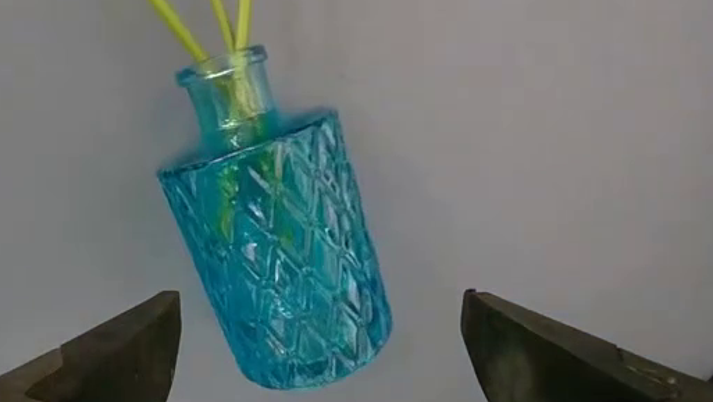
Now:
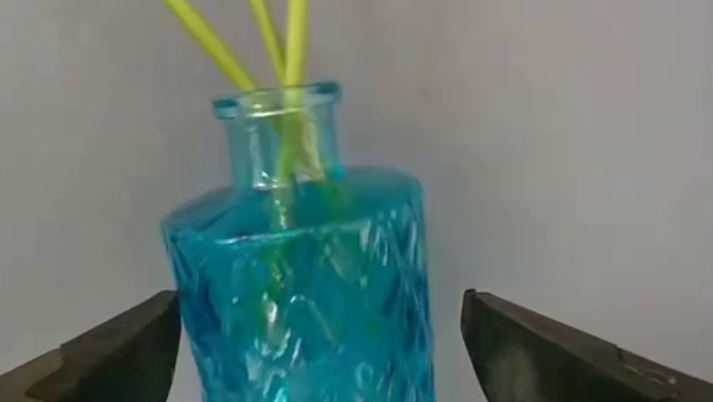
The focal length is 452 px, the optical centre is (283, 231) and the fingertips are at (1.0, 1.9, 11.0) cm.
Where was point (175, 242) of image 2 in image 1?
[169, 177]
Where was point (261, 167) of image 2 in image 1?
[221, 114]
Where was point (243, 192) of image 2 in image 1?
[211, 134]
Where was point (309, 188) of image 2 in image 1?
[257, 122]
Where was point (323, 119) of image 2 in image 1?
[258, 74]
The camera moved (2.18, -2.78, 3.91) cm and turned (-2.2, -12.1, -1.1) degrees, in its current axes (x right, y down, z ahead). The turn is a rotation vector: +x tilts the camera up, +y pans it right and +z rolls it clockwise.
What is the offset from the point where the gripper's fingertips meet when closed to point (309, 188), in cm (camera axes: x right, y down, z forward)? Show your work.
In image 1: (257, 122)
Lens distortion: small
Corrected for the turn = (257, 122) rotated by (2.2, 12.1, 1.1) degrees = (356, 103)
Parallax in y = 103 − 188 = -85 px
Pixels from centre = 103 − 231 = -128 px
Depth = (focal length × move down − pixels from centre × move ahead) ÷ parallax = (452 × (-2.78) − (-128) × 3.91) ÷ (-85) = (-1256.56 − (-500.48)) ÷ (-85) = -756.08 ÷ (-85) = 8.9 cm
Right of the camera = (x − centre x) × depth ÷ focal length = (309 − 283) × 8.9 ÷ 452 = 0.5 cm
Down from the camera = (y − centre y) × depth ÷ focal length = (188 − 231) × 8.9 ÷ 452 = -0.8 cm
From the fingertips = (right, down, depth) − fingertips = (0.5, -0.8, 8.9) − (1.0, 1.9, 11.0) = (-0.5, -2.7, -2.1) cm
Between the fingers? no
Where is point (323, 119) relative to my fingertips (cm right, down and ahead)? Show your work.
In image 1: (258, 74)
Lens distortion: small
Corrected for the turn = (258, 74) rotated by (2.2, 12.1, 1.1) degrees = (358, 53)
Parallax in y = 53 − 119 = -66 px
Pixels from centre = 53 − 231 = -178 px
Depth = (focal length × move down − pixels from centre × move ahead) ÷ parallax = (452 × (-2.78) − (-178) × 3.91) ÷ (-66) = (-1256.56 − (-695.98)) ÷ (-66) = -560.58 ÷ (-66) = 8.5 cm
Right of the camera = (x − centre x) × depth ÷ focal length = (323 − 283) × 8.5 ÷ 452 = 0.8 cm
Down from the camera = (y − centre y) × depth ÷ focal length = (119 − 231) × 8.5 ÷ 452 = -2.1 cm
From the fingertips = (right, down, depth) − fingertips = (0.8, -2.1, 8.5) − (1.0, 1.9, 11.0) = (-0.2, -4.0, -2.5) cm
Between the fingers? no
